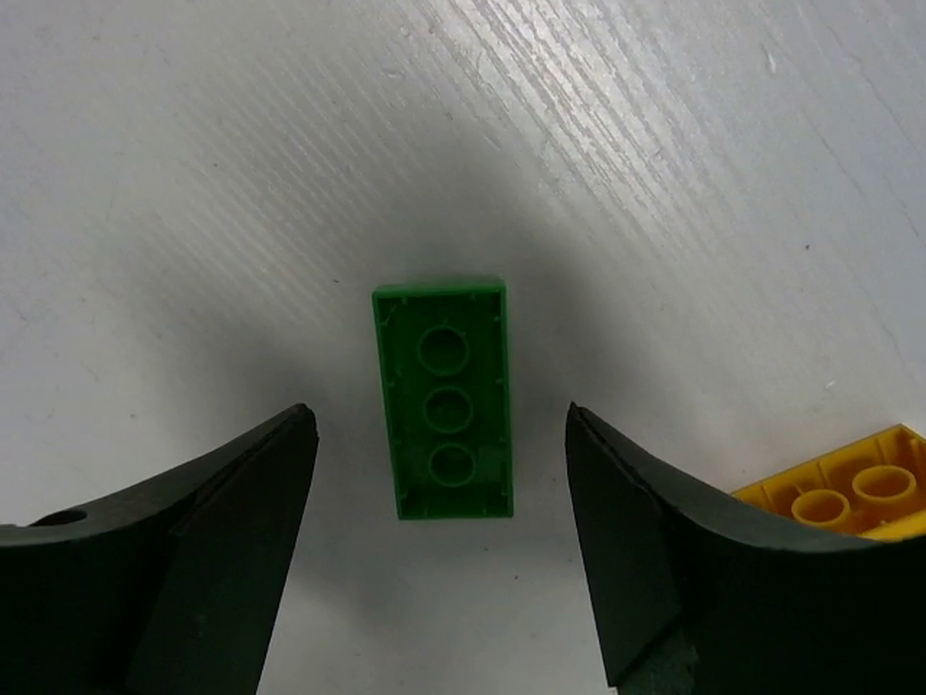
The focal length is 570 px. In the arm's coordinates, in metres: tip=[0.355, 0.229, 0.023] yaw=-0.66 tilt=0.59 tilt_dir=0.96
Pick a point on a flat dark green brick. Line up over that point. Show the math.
Flat dark green brick: at (443, 398)
Spot straight below the gripper: (439, 419)
Gap right in the picture ≈ 0.001 m
Gap up in the picture ≈ 0.006 m
Picture right, in the arm's axes = (cos(yaw), sin(yaw)) = (cos(-0.66), sin(-0.66)) = (0.790, -0.613)
Picture up, in the arm's axes = (-sin(yaw), cos(yaw)) = (0.613, 0.790)
Move = gap right × picture right + gap up × picture up = 0.001 × (0.790, -0.613) + 0.006 × (0.613, 0.790) = (0.004, 0.004) m
Target = tip + move = (0.355, 0.229) + (0.004, 0.004) = (0.359, 0.233) m
Distance to move = √(0.004² + 0.004²) = 0.006 m
Lined up before moving (within 0.02 m)? 0.006 < 0.02, so yes
